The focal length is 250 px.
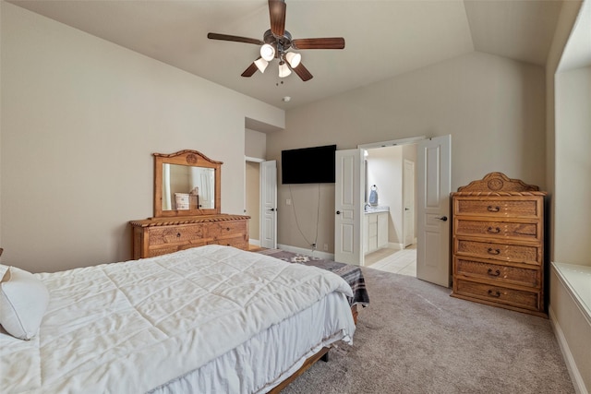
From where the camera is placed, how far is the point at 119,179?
9.87ft

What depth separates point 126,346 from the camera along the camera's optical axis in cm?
85

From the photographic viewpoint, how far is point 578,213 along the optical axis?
6.94 ft

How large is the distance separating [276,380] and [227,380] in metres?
0.31

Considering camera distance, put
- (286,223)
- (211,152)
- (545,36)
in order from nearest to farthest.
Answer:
1. (545,36)
2. (211,152)
3. (286,223)

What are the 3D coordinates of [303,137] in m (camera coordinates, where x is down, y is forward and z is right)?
(-1.22, 5.00, 0.16)

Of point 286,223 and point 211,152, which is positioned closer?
point 211,152

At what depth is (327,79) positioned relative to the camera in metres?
3.90

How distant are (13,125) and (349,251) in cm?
445

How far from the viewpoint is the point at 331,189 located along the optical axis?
4676mm

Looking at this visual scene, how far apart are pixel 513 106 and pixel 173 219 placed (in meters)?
4.46

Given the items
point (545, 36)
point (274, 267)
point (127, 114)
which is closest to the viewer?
point (274, 267)

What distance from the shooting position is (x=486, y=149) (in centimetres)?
310

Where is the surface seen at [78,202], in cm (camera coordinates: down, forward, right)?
(6, 271, -239)

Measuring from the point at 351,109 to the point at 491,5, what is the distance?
2.24 meters

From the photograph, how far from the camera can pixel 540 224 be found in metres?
2.46

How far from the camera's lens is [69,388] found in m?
0.66

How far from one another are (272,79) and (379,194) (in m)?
3.70

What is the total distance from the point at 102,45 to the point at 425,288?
194 inches

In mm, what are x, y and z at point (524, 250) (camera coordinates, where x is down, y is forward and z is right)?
(554, 2551, 2375)

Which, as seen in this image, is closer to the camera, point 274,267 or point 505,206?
point 274,267

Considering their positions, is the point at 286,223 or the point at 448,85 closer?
the point at 448,85

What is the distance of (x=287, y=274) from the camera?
158 centimetres
